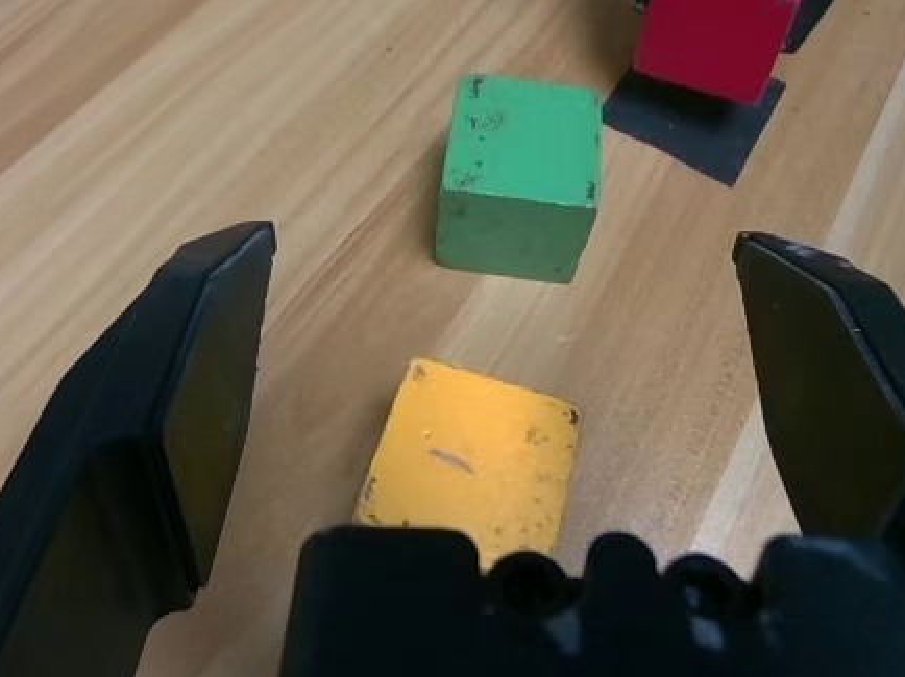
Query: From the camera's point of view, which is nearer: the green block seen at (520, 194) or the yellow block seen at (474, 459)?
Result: yellow block
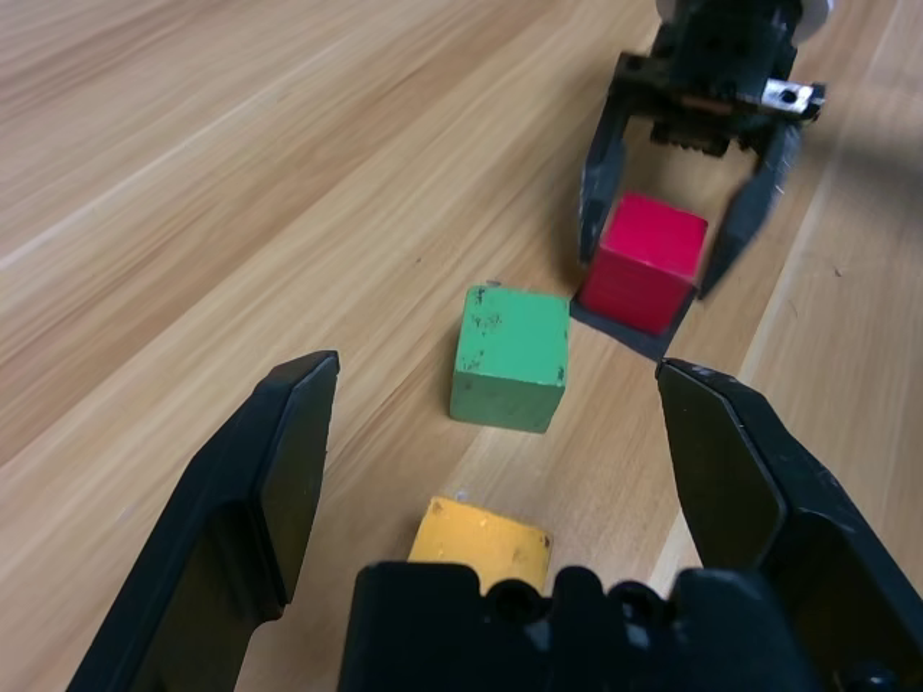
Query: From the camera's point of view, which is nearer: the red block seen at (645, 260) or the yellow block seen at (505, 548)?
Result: yellow block
